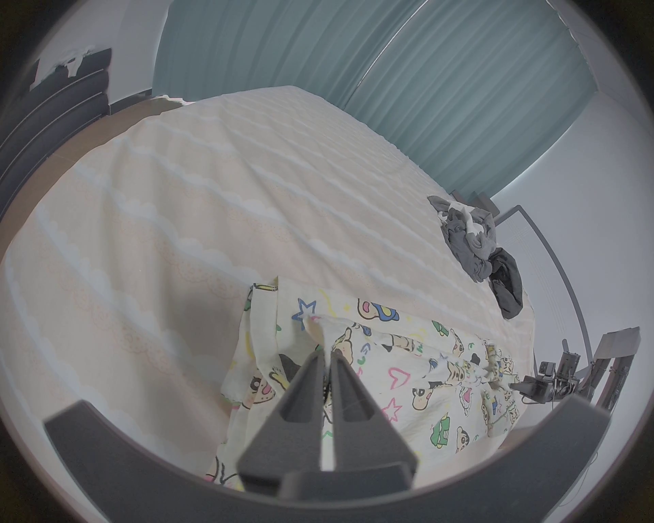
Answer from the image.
**Question:** If you measured from the camera, how much farther would the surface at (333,136) be than the surface at (222,339)?
A. 10cm
B. 62cm
C. 18cm
D. 34cm
**Answer:** D

**Question:** Now find how far the surface at (459,314) is from the surface at (333,136).
A. 76cm
B. 54cm
**Answer:** B

**Question:** Work out how far the surface at (284,141) is from the surface at (222,339).
A. 68cm
B. 34cm
C. 48cm
D. 96cm
**Answer:** B

